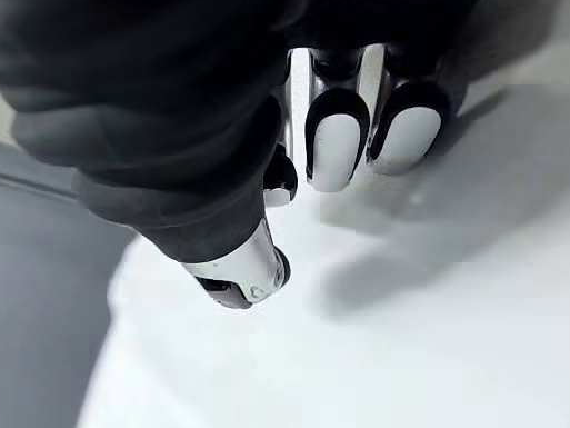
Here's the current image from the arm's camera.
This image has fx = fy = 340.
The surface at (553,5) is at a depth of 11 centimeters.
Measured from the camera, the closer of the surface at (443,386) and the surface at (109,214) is the surface at (109,214).
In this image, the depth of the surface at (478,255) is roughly 11 centimeters.
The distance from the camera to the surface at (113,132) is 5 centimeters.
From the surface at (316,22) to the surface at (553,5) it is 9 centimeters.
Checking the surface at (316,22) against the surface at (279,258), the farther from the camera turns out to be the surface at (279,258).
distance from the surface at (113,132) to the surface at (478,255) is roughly 11 centimeters
